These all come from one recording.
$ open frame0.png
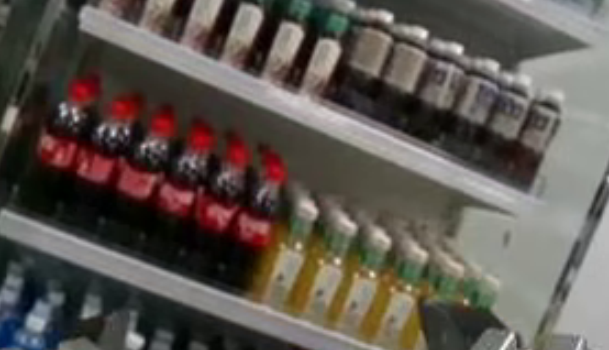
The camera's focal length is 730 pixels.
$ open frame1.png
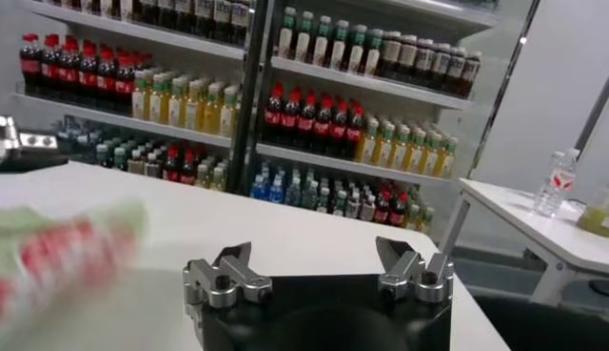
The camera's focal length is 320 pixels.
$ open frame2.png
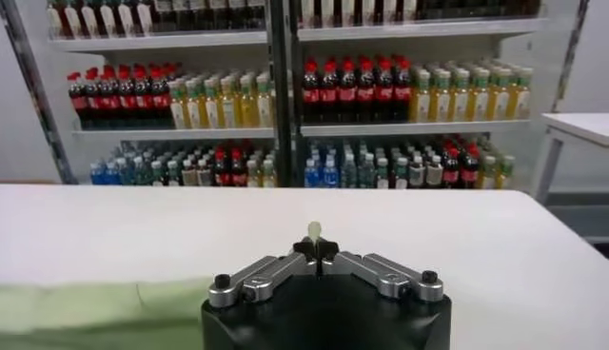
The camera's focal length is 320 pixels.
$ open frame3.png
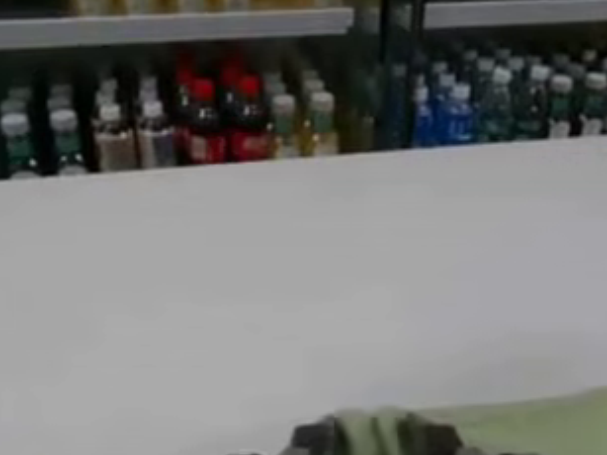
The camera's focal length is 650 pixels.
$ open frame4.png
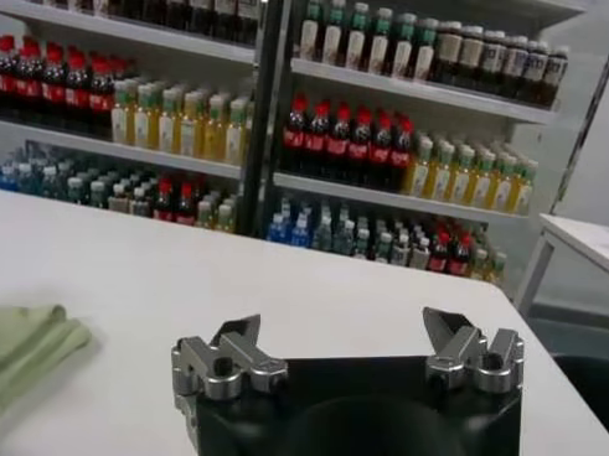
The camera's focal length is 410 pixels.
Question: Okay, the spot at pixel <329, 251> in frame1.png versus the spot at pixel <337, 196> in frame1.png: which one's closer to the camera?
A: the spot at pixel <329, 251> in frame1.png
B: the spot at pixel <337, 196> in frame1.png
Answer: A

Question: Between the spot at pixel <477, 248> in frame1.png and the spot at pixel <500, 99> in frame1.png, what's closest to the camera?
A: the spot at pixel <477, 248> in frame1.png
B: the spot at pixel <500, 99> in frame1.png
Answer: B

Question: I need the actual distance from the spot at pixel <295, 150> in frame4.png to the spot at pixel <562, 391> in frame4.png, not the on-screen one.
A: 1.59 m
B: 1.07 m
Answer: B

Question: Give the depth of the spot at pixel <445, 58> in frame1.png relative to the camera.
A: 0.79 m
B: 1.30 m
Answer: B

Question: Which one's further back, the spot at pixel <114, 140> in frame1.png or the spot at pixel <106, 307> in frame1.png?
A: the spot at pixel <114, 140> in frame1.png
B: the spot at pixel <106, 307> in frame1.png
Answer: A

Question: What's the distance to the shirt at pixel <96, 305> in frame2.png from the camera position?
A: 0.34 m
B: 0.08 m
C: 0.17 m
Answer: A

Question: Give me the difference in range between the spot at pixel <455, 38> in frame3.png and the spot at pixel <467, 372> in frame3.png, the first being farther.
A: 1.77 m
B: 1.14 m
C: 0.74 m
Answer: B

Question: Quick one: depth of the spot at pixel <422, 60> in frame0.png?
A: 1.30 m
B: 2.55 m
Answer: A

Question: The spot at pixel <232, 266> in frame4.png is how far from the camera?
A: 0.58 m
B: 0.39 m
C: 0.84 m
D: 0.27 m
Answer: A

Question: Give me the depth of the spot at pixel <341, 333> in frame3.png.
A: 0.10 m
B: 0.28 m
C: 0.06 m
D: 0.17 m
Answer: B

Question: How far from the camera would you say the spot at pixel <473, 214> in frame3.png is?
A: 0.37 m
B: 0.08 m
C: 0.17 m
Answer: A

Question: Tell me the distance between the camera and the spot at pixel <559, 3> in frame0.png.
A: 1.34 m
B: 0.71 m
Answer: A

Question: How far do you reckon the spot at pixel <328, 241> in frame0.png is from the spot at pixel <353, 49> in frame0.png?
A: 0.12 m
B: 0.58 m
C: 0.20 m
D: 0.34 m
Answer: D

